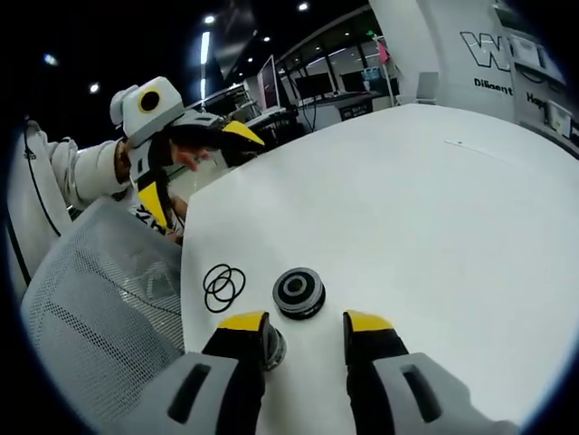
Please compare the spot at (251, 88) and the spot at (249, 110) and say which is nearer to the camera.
the spot at (249, 110)
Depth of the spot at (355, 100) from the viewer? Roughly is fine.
179 cm
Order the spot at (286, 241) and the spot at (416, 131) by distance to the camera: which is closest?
the spot at (286, 241)
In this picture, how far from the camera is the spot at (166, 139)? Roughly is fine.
17 cm
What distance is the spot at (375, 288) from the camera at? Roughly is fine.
14 cm
